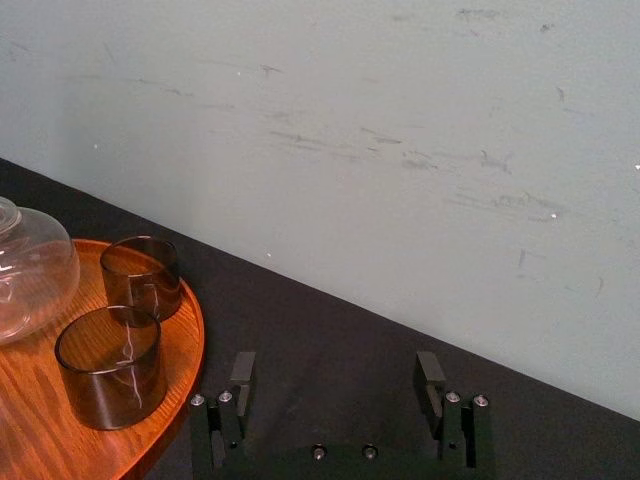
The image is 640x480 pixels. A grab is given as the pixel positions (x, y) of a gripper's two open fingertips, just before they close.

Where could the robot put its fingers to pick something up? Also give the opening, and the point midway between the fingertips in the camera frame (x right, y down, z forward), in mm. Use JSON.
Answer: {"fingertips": [[43, 387], [177, 350]], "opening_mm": 86, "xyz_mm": [-148, 87, 280]}

